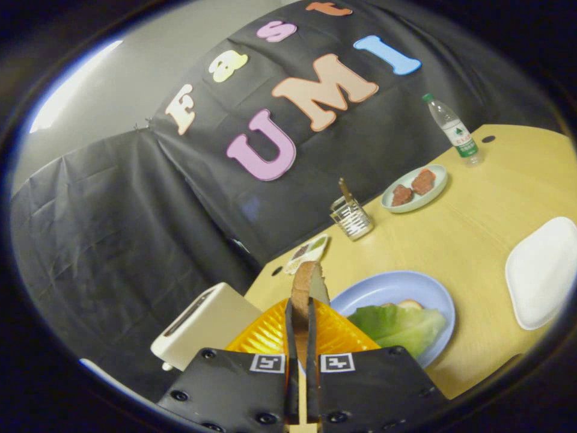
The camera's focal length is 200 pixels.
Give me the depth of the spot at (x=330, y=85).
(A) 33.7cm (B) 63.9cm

B

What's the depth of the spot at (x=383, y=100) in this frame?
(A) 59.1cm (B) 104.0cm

A

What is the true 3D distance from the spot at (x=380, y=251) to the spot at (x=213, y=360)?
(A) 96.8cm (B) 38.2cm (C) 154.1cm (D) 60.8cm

B

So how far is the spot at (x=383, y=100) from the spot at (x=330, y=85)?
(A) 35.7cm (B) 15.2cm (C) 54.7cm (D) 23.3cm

D

